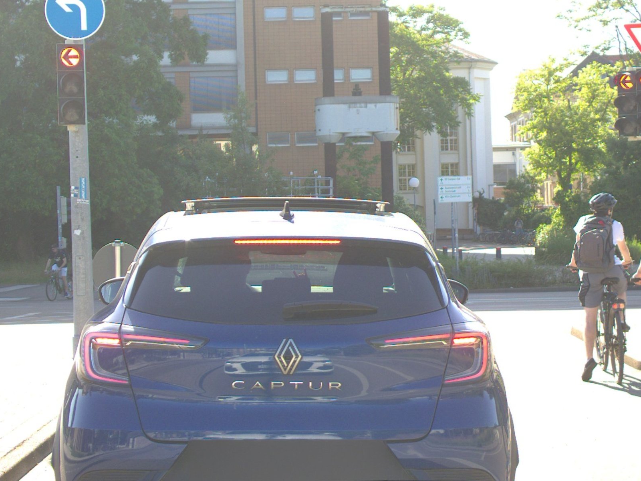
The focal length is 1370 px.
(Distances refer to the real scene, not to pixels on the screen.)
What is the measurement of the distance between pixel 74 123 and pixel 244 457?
162 feet

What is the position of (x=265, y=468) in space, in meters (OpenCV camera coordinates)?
(-0.20, 0.81, 4.89)

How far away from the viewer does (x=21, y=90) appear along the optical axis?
51.1 meters

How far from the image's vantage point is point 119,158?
5263cm

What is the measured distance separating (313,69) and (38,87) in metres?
30.3

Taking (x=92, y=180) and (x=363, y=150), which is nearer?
(x=92, y=180)

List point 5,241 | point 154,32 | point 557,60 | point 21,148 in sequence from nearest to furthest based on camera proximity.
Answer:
point 21,148 → point 154,32 → point 5,241 → point 557,60

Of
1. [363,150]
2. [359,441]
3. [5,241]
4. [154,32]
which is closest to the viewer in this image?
[359,441]

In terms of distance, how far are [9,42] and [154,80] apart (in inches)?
270

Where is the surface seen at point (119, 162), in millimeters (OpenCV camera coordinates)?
(-7705, -2953, 52608)

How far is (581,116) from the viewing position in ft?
248

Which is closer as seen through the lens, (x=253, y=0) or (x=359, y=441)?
(x=359, y=441)

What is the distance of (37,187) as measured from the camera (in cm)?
5083

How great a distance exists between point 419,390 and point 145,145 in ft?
161

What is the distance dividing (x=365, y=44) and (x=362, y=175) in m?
17.7

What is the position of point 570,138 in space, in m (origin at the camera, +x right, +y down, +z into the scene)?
(13.78, -5.59, 75.43)

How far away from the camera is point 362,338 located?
492cm

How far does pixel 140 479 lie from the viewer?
4.85m

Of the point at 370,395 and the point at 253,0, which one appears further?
the point at 253,0

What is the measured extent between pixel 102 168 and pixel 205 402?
188ft

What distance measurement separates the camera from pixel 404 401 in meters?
4.94

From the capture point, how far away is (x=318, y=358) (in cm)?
484

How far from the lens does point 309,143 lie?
261 feet
